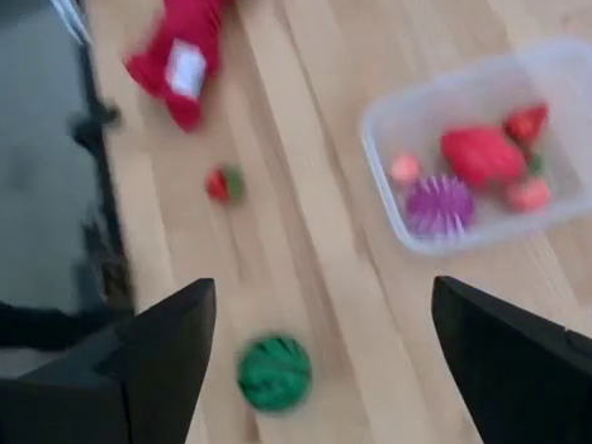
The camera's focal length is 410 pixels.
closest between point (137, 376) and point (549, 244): point (137, 376)
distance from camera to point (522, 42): 389 millimeters
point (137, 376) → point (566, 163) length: 398 millimeters
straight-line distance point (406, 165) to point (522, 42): 172 millimeters
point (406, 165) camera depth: 355 millimeters
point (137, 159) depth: 434 millimeters
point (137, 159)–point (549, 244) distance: 401 millimeters
